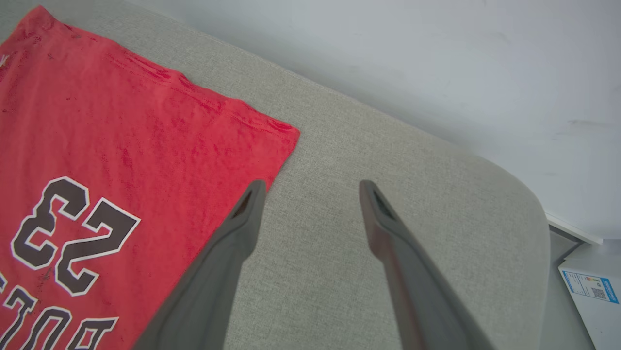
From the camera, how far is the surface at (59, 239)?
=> 0.202 m
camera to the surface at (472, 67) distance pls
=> 0.321 m
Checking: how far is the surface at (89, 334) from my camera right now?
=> 0.190 m
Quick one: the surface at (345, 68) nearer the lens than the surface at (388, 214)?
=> no
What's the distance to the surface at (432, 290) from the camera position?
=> 0.061 m
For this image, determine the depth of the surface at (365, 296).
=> 0.234 m
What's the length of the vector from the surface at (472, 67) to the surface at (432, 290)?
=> 0.368 m
